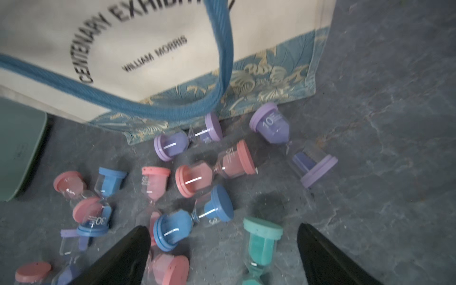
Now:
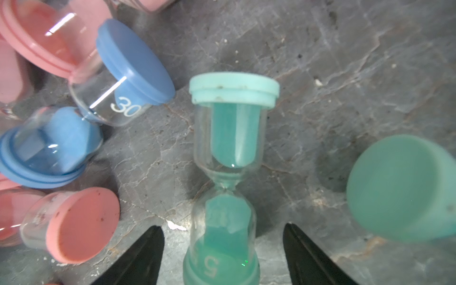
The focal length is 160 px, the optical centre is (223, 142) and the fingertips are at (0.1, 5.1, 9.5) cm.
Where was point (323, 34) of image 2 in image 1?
[308, 202]
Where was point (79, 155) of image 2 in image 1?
[183, 236]
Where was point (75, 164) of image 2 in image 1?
[178, 241]
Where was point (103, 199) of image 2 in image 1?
[184, 264]
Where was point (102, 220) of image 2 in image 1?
[182, 278]
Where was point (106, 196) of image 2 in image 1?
[186, 262]
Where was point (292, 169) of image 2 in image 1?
[293, 274]
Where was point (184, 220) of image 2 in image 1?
out of view
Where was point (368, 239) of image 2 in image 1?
out of view
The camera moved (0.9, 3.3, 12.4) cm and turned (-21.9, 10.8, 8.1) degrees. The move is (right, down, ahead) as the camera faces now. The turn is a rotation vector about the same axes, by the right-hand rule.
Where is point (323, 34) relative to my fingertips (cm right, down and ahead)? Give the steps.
In image 1: (308, 202)
Lens distortion: small, but non-square pixels can throw off triangulation
Depth by eye ≈ 9.0 cm
Right of the camera ≈ 5.6 cm
Down from the camera ≈ -5.6 cm
Offset = (right, down, depth) − fingertips = (5.6, -5.6, 9.0) − (0.1, 5.1, 9.5) = (5.5, -10.7, -0.5) cm
Between the fingers? no
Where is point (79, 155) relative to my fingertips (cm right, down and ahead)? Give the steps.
In image 1: (183, 236)
Lens distortion: small
With the camera's turn undone = (183, 236) rotated by (21.9, -10.8, -8.1) degrees = (166, 175)
Parallax in x = 166 − 79 = 87 px
Pixels from centre = 166 − 223 = -57 px
Depth = (focal length × move right − pixels from centre × move ahead) / parallax = (160 × 0.9 − (-57) × 12.4) / 87 = (144 − (-706.8)) / 87 = 850.8 / 87 = 9.8 cm
Right of the camera = (x − centre x) × depth / focal length = (79 − 223) × 9.8 / 160 = -8.8 cm
Down from the camera = (y − centre y) × depth / focal length = (155 − 142) × 9.8 / 160 = 0.8 cm
Offset = (right, down, depth) − fingertips = (-8.8, 0.8, 9.8) − (0.1, 5.1, 9.5) = (-8.9, -4.3, 0.3) cm
Between the fingers? no
